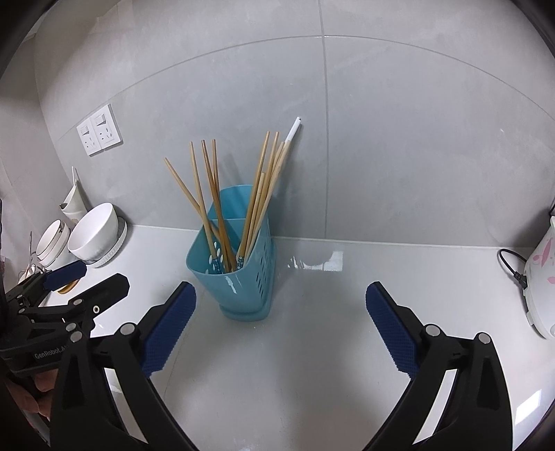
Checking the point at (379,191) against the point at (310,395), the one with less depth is the point at (310,395).
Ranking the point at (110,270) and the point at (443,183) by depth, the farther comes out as the point at (110,270).
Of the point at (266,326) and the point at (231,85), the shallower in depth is the point at (231,85).
